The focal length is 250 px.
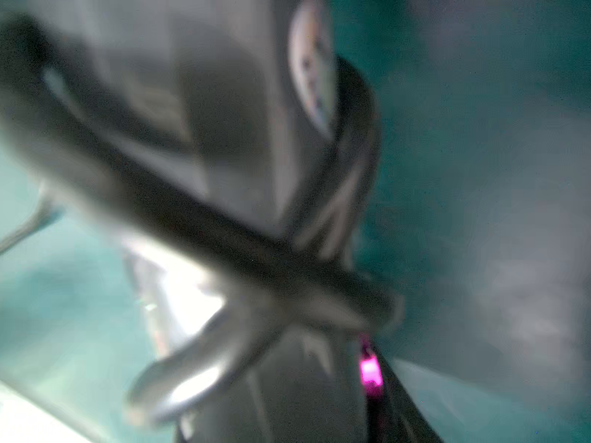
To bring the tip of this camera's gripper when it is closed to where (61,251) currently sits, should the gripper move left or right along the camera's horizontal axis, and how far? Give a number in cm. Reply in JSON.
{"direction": "left", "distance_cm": 15.4}

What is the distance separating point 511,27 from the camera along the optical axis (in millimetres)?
60

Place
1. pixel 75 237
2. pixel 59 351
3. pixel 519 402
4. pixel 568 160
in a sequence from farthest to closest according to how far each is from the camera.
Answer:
pixel 59 351 > pixel 75 237 > pixel 519 402 > pixel 568 160

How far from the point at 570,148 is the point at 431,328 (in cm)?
6.6

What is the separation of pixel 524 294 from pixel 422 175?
0.048 m

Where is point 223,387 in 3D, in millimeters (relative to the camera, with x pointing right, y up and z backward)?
(-14, -29, -49)

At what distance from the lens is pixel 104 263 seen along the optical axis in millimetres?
154

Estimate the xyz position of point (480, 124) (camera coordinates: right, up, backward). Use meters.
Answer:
(0.053, 0.026, -0.068)

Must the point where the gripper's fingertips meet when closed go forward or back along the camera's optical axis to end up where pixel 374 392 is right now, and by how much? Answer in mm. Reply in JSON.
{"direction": "back", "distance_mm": 23}

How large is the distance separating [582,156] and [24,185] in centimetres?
26.1

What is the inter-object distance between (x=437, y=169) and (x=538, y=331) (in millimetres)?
60

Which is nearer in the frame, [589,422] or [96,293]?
[589,422]

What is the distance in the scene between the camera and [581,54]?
0.057m

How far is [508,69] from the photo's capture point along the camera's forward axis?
2.47 inches

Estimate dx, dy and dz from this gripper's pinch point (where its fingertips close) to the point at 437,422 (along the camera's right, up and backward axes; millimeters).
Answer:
(53, -30, -6)

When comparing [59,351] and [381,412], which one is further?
[59,351]

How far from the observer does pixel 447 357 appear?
92mm

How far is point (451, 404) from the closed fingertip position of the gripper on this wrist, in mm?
60

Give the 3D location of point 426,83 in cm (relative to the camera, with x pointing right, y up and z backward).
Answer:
(3.9, 3.8, -7.0)

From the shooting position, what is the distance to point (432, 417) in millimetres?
102

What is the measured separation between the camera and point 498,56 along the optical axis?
0.063 metres

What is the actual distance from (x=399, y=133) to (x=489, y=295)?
0.059 m

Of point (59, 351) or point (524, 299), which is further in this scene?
point (59, 351)

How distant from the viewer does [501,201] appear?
72 mm

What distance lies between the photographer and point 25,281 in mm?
197

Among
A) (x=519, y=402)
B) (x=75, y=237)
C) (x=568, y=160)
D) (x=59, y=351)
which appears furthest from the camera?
(x=59, y=351)
